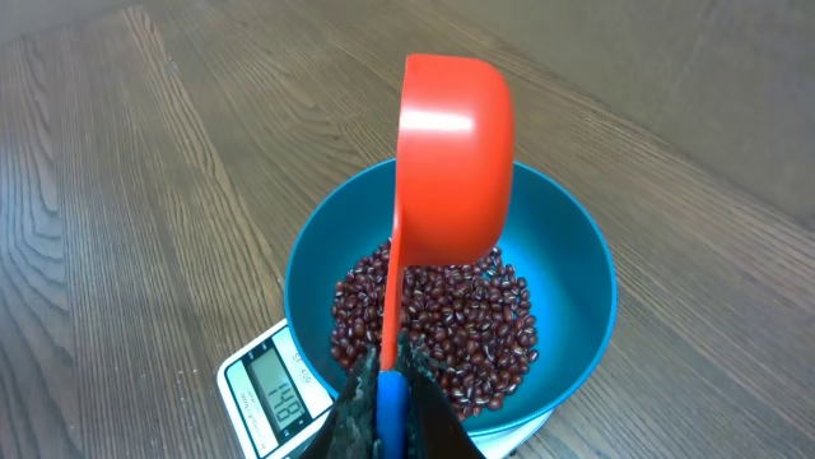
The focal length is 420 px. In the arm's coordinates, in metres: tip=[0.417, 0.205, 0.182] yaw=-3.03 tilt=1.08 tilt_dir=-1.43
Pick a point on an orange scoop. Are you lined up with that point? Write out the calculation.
Orange scoop: pixel (453, 144)
Spot straight below the gripper: (403, 379)
Error right in the image ≈ 0.013 m
Error up in the image ≈ 0.047 m
Image right, in the arm's axes = (cos(yaw), sin(yaw)) = (cos(-3.03), sin(-3.03)) = (-0.994, -0.111)
Image up, in the arm's axes = (-sin(yaw), cos(yaw)) = (0.111, -0.994)
Move = error right × image right + error up × image up = 0.013 × (-0.994, -0.111) + 0.047 × (0.111, -0.994) = (-0.008, -0.048) m
Goal = tip + move = (0.417, 0.205) + (-0.008, -0.048) = (0.409, 0.157) m
Length of the move = √((-0.008)² + (-0.048)²) = 0.049 m
Lined up (within 0.02 m)? 0.049 ≥ 0.02, so no
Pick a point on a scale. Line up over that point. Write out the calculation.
Scale: pixel (278, 402)
Spot straight below the gripper: (403, 379)
Error right in the image ≈ -0.090 m
Error up in the image ≈ 0.042 m, ignoring height (the point only appears below the landing spot because of the viewpoint)
Image right, in the arm's axes = (cos(yaw), sin(yaw)) = (cos(-3.03), sin(-3.03)) = (-0.994, -0.111)
Image up, in the arm's axes = (-sin(yaw), cos(yaw)) = (0.111, -0.994)
Move = error right × image right + error up × image up = -0.090 × (-0.994, -0.111) + 0.042 × (0.111, -0.994) = (0.094, -0.032) m
Goal = tip + move = (0.417, 0.205) + (0.094, -0.032) = (0.511, 0.173) m
Length of the move = √(0.094² + (-0.032)²) = 0.099 m
Lined up before moving (within 0.02 m)? 0.099 ≥ 0.02, so no
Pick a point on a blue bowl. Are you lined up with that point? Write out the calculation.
Blue bowl: pixel (553, 242)
Spot straight below the gripper: (403, 379)
Error right in the image ≈ 0.085 m
Error up in the image ≈ 0.117 m
Image right, in the arm's axes = (cos(yaw), sin(yaw)) = (cos(-3.03), sin(-3.03)) = (-0.994, -0.111)
Image up, in the arm's axes = (-sin(yaw), cos(yaw)) = (0.111, -0.994)
Move = error right × image right + error up × image up = 0.085 × (-0.994, -0.111) + 0.117 × (0.111, -0.994) = (-0.072, -0.126) m
Goal = tip + move = (0.417, 0.205) + (-0.072, -0.126) = (0.345, 0.079) m
Length of the move = √((-0.072)² + (-0.126)²) = 0.145 m
Lined up (within 0.02 m)? 0.145 ≥ 0.02, so no
